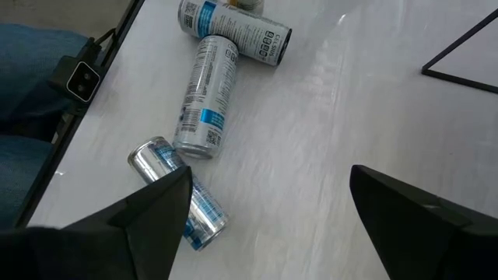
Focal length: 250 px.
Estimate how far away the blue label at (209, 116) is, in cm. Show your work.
Real span ≈ 2.9 cm
Edges: (201, 113), (224, 123)
Span in pixels = √((224 − 201)² + (123 − 113)²) = 25 px
Depth = focal length × real span ÷ span in pixels = 250 × 2.9 ÷ 25 = 29.0 cm
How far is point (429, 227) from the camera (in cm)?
6.7
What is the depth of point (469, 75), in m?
0.384
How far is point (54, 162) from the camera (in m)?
0.334
